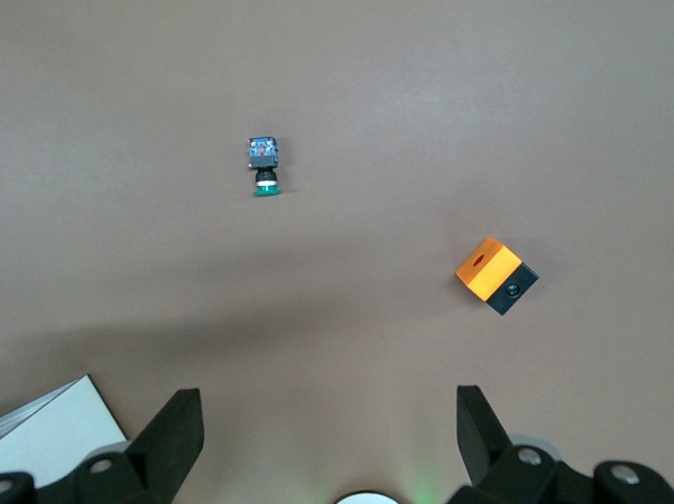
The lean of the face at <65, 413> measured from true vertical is 1 degree.
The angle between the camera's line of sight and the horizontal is 78 degrees.
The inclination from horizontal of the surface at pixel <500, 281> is 1 degree.
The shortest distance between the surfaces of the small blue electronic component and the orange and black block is 0.27 m.
